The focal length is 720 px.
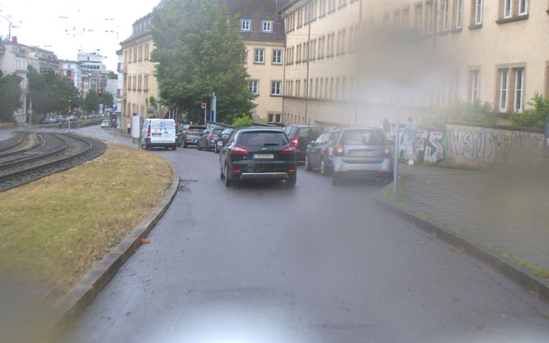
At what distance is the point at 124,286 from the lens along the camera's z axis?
23.5 ft

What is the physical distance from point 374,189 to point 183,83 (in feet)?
163

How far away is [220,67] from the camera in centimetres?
6731

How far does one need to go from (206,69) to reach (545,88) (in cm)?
4269

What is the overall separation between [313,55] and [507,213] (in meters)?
64.1

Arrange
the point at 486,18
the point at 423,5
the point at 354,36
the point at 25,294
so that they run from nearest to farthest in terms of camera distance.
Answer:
the point at 25,294, the point at 486,18, the point at 423,5, the point at 354,36

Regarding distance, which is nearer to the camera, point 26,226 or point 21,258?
point 21,258

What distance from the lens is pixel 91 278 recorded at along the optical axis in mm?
6930

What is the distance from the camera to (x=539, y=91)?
1082 inches

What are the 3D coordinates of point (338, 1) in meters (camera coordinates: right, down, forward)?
(5.64, -14.21, 62.65)

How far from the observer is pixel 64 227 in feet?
31.2

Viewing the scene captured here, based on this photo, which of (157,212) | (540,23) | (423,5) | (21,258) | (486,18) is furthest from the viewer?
(423,5)

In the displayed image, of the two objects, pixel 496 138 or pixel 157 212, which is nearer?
pixel 157 212

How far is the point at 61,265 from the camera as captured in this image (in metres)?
7.31

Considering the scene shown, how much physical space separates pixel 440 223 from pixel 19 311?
20.5 ft

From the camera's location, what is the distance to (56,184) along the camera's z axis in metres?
16.0

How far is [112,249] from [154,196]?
6234mm

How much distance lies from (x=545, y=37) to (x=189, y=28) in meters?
44.8

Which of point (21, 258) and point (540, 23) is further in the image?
point (540, 23)

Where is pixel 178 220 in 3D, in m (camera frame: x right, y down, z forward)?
(-1.55, 0.75, 11.93)

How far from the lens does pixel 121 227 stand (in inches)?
393

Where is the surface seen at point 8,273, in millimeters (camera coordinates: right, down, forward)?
(-2384, 871, 6740)

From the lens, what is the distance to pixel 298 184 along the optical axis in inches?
718
